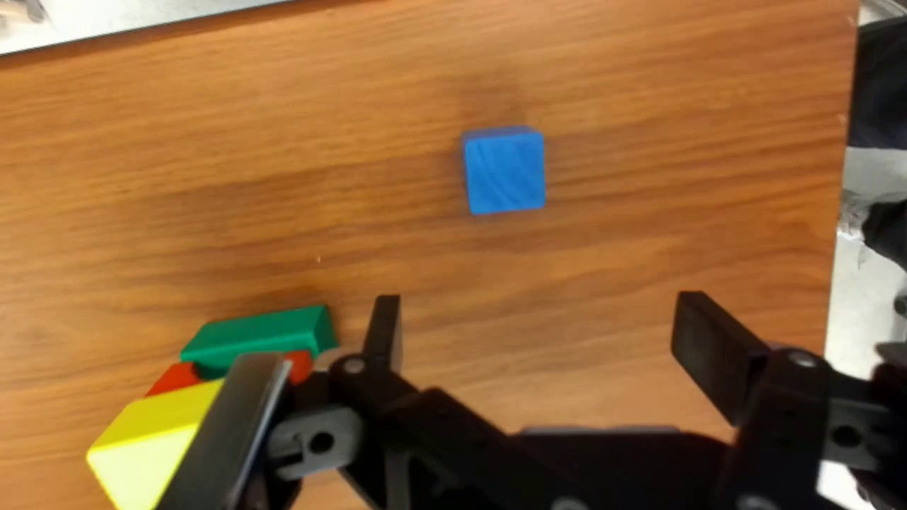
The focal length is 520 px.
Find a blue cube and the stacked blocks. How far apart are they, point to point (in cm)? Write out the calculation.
Blue cube: pixel (505, 171), depth ≈ 19.1 cm
Stacked blocks: pixel (170, 414), depth ≈ 17.2 cm
Difference across the image ≈ 14.1 cm
Depth difference = 19.1 − 17.2 = 1.9 cm
Distance = √(difference across the image² + depth difference²) = √(14.1² + 1.9²) = 14.2 cm
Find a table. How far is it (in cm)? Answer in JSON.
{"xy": [283, 212], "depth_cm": 22.8}
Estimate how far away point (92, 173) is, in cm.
22.1
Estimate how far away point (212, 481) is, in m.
0.082
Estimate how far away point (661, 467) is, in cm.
8.8
